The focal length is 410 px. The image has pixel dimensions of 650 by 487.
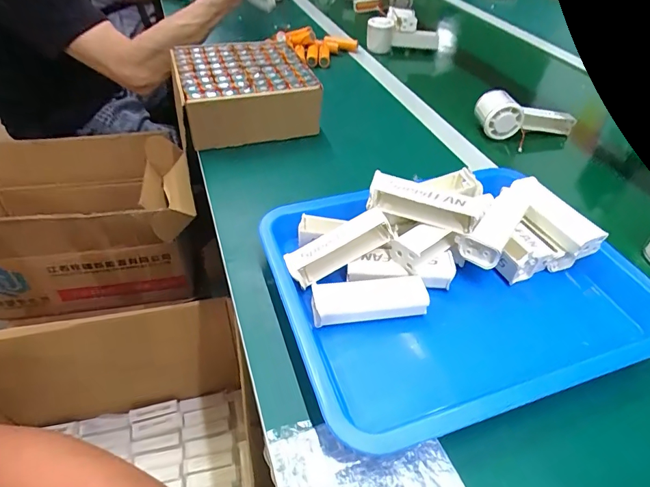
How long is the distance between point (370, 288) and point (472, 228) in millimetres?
112

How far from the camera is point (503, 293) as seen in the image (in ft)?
1.339

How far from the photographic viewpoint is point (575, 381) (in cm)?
30.7

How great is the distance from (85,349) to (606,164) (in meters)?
1.234

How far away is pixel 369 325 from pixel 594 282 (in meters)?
0.246

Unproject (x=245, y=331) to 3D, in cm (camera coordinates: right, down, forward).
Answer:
(-17.0, 18.8, 87.7)

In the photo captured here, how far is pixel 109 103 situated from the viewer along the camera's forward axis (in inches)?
41.48

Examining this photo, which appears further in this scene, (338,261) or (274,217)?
(274,217)

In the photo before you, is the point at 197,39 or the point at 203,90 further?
the point at 197,39

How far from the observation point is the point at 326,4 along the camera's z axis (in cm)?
164.9

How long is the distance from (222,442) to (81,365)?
1.135 feet

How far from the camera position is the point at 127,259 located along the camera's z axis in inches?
30.29

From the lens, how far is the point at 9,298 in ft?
2.601

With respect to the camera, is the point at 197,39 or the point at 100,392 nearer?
the point at 197,39

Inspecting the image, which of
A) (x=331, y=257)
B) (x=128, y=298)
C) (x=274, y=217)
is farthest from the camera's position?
(x=128, y=298)

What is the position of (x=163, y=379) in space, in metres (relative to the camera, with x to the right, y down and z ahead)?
(-0.377, 0.319, 0.961)

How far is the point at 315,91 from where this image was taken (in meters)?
0.584

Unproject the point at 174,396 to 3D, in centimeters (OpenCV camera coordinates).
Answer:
(-36.3, 36.8, 98.9)

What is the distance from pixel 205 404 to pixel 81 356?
0.974ft

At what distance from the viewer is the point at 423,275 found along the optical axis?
386 mm

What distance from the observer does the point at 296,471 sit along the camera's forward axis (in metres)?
0.280

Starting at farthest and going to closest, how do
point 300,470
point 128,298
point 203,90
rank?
1. point 128,298
2. point 203,90
3. point 300,470

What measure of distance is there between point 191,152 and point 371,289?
0.385m
